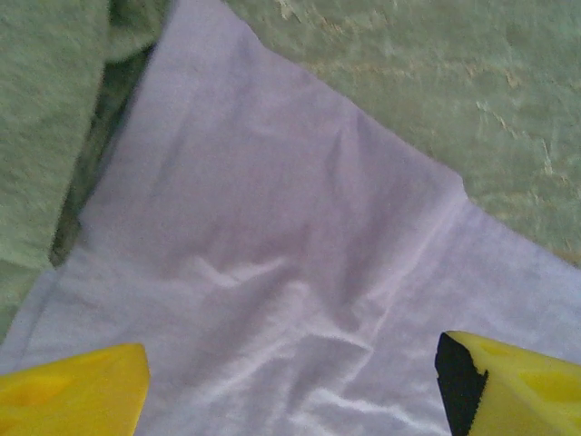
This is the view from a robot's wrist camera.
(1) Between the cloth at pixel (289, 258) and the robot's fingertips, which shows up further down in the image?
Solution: The robot's fingertips
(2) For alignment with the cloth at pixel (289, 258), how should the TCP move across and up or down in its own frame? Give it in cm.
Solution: Left: 0.1 centimetres / down: 2.8 centimetres
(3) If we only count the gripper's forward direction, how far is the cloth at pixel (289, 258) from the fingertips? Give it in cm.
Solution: Approx. 9.0 centimetres
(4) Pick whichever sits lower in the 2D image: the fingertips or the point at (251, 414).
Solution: The point at (251, 414)
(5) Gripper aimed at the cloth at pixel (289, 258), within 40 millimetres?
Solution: Yes
